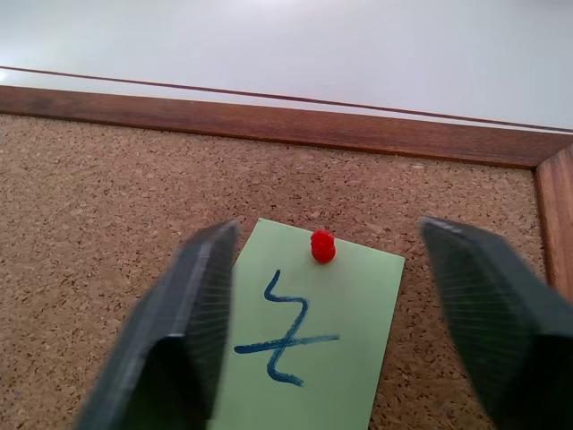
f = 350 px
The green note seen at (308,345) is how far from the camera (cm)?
10.0

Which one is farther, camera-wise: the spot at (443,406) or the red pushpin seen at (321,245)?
red pushpin seen at (321,245)

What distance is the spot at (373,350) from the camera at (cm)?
9.7

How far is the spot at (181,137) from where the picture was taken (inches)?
6.0

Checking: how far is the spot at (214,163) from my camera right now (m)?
0.142

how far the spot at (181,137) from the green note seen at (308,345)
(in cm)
10.1

